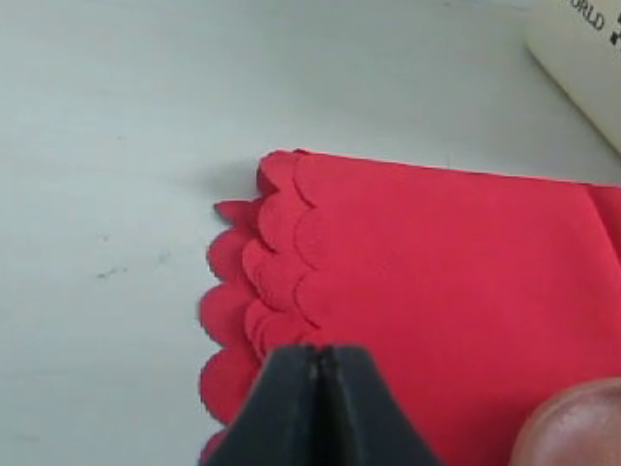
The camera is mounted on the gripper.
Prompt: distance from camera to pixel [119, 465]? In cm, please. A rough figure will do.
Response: It's 30 cm away.

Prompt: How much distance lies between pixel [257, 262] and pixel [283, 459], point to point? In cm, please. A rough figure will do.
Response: The distance is about 30 cm.

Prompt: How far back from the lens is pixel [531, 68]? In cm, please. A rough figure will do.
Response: 60 cm.

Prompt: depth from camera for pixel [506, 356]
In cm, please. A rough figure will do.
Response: 37 cm or so.

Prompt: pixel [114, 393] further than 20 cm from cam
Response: Yes

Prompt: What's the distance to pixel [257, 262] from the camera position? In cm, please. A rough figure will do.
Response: That's 39 cm.

